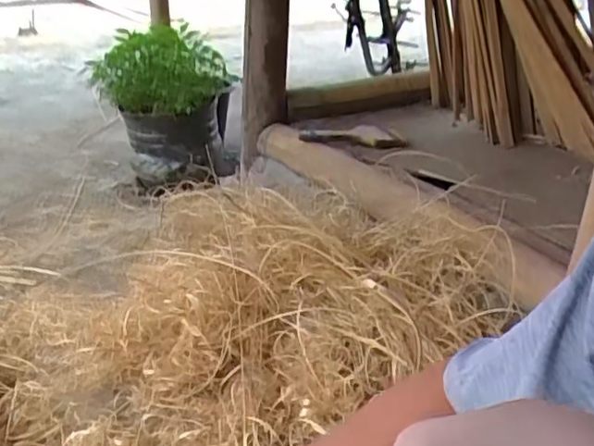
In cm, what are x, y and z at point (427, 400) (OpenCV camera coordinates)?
(8.8, 11.9, 41.3)

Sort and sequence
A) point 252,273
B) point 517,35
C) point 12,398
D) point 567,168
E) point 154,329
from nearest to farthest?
point 12,398, point 154,329, point 252,273, point 567,168, point 517,35

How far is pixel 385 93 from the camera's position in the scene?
4.959 feet

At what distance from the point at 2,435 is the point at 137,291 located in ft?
0.807

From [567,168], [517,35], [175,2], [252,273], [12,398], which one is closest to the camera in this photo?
[12,398]

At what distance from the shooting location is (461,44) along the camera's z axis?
57.97 inches

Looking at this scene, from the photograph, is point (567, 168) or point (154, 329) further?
point (567, 168)

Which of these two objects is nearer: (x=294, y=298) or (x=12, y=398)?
(x=12, y=398)

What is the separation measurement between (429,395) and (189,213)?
0.750m

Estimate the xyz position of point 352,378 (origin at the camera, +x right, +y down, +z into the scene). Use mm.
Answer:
(72, 204, 806)

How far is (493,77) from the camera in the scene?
4.410 feet

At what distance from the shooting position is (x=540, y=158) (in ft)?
3.963

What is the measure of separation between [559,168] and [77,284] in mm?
876

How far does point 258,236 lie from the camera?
0.955 metres

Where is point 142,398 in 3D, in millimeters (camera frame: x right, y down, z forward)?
(-189, 215, 755)

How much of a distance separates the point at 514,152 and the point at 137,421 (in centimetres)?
89.3

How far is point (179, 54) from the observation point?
1477 mm

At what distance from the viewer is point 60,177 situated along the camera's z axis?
1.592 m

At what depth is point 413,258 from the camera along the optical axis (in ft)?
2.882

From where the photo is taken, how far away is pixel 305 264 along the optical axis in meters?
0.906

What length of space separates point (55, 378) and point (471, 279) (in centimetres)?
56.3

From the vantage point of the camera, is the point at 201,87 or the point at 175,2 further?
the point at 175,2

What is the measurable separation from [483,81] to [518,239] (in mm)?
630
